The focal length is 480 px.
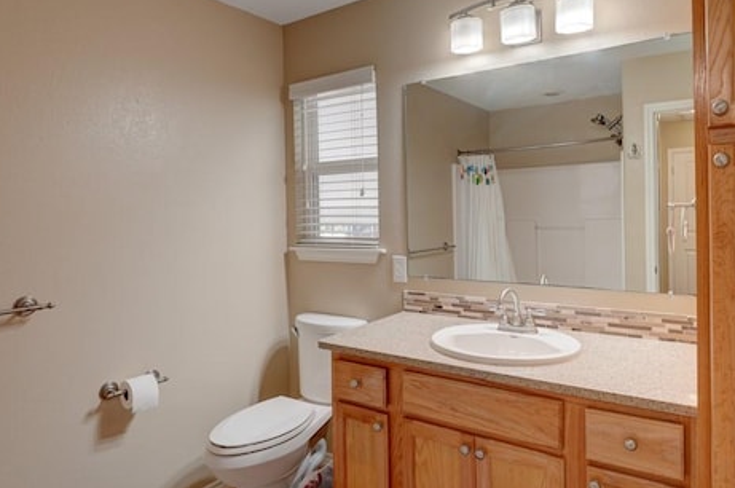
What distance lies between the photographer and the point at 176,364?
89.9 inches

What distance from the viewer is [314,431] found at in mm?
2117

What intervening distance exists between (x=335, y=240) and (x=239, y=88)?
2.98ft

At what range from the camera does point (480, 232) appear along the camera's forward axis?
2017 mm

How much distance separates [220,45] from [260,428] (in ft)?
5.81

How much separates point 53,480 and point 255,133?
166 centimetres

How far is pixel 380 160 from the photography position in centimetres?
230

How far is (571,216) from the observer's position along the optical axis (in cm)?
177

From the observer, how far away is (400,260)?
225 centimetres

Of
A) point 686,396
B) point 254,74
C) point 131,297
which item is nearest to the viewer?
point 686,396

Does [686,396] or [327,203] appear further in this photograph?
[327,203]

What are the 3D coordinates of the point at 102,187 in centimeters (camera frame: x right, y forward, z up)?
(-104, 203, 23)

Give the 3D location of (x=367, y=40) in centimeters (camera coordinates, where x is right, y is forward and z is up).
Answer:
(1, 230, 99)

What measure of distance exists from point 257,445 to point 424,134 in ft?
4.76

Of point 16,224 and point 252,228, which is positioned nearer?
point 16,224

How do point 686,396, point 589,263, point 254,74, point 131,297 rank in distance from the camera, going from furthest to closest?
point 254,74 > point 131,297 > point 589,263 > point 686,396

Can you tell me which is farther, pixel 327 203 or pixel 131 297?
pixel 327 203

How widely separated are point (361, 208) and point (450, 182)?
531 mm

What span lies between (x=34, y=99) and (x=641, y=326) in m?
2.31

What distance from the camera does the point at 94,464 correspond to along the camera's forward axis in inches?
80.6

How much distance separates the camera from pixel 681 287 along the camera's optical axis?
5.02ft

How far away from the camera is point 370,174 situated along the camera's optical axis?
236 cm

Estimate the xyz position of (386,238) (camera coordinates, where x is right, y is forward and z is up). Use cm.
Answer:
(10, 231, 3)
